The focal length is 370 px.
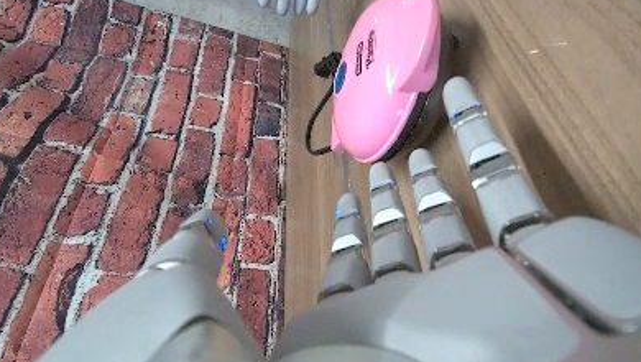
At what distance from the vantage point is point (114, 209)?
24.10 inches

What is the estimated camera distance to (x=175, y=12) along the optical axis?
40.63 inches

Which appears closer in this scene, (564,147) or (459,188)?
(564,147)

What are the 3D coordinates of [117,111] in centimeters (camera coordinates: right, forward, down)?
(-40.1, 75.3, -12.8)

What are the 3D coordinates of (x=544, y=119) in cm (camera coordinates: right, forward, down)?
(12.1, 18.9, -3.0)

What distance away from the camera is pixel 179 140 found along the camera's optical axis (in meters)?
0.76

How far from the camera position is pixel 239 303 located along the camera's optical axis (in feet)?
1.97

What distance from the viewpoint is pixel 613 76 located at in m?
0.16

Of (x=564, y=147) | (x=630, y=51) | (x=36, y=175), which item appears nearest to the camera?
(x=630, y=51)

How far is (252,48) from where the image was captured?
38.75 inches

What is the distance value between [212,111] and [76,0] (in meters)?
0.41

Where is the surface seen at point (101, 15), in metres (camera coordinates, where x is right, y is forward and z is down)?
(-0.508, 0.886, -0.354)

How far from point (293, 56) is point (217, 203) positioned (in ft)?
1.39

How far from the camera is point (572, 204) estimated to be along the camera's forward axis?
0.548ft

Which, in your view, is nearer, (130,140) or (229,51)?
(130,140)

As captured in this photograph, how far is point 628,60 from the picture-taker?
154mm

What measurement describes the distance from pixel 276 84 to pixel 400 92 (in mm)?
739

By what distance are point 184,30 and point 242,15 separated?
0.582 ft

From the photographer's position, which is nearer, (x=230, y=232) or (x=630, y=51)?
(x=630, y=51)

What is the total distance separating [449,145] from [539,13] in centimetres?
9.3

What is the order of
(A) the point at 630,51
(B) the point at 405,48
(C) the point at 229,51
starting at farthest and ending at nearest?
(C) the point at 229,51 > (B) the point at 405,48 > (A) the point at 630,51

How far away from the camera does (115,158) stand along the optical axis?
2.196 feet

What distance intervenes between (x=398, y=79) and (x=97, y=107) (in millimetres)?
708
